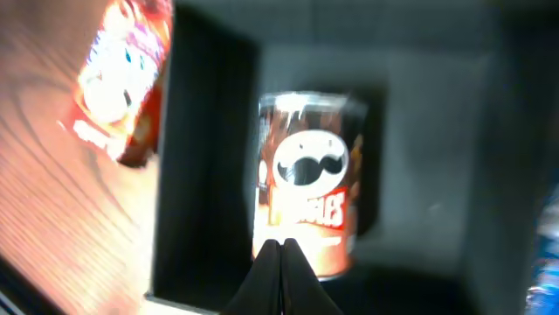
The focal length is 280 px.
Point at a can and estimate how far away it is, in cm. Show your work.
Location: (311, 121)
Endpoints: (257, 181), (358, 189)
Size in the image = √((358 - 257)² + (189 - 181)²) = 101 px
Real size ≈ 6.2 cm
Depth = focal length · real size / size in the image = 280 · 6.2 / 101 = 17.2 cm
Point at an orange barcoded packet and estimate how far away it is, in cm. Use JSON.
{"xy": [111, 119], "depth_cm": 20.1}
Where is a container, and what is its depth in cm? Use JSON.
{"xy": [447, 64], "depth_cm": 19.5}
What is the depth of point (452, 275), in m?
0.20
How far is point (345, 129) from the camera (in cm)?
16.3
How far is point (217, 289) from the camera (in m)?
0.19
